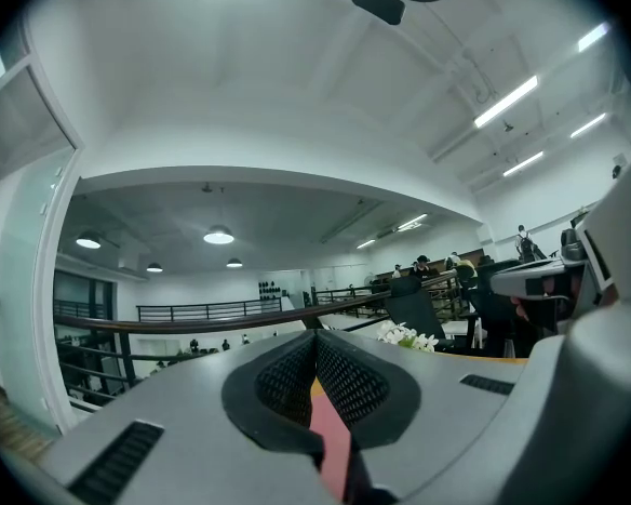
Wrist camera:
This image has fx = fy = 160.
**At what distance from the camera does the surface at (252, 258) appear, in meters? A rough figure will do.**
It's roughly 6.14 meters from the lens.

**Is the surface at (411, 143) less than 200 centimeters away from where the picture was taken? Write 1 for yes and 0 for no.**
0

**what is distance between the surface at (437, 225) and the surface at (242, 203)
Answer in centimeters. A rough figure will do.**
The distance is about 691 centimeters.

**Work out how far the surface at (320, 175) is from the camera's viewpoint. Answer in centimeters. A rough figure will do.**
About 163 centimeters from the camera.

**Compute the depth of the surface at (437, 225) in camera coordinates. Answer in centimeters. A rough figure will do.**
It's 555 centimeters away.

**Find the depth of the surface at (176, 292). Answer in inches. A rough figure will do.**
It's about 204 inches away.

